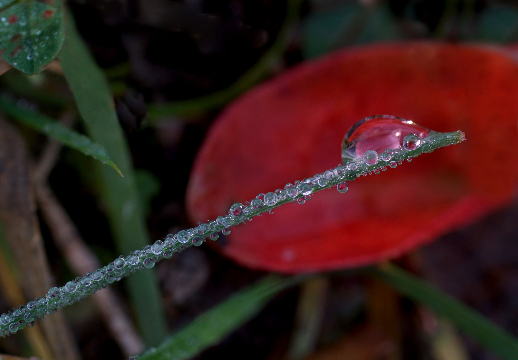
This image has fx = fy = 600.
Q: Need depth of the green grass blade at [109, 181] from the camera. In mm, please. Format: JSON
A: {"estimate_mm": 40}
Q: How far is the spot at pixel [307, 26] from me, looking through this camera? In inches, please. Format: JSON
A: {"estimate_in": 2}
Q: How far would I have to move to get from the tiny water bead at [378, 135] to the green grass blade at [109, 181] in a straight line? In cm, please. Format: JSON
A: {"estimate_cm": 2}
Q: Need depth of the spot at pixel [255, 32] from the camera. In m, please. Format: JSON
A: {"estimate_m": 0.05}
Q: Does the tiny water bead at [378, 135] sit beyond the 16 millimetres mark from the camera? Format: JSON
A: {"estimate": true}
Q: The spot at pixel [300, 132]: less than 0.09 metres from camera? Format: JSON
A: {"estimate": true}
